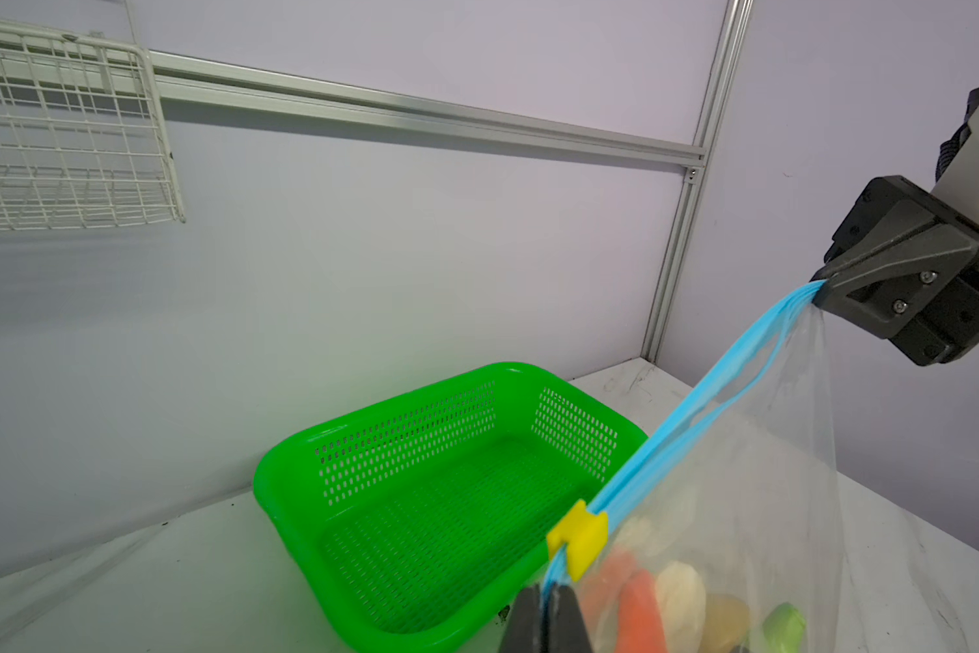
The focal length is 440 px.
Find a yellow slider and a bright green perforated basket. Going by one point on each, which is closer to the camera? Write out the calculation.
Yellow slider: at (579, 538), depth ≈ 10.1 cm
Bright green perforated basket: at (433, 515), depth ≈ 50.5 cm
Compare the depths: 10.1 < 50.5
Closer to the camera: yellow slider
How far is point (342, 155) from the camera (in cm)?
45.2
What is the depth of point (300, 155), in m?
0.430
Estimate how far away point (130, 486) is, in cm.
44.8
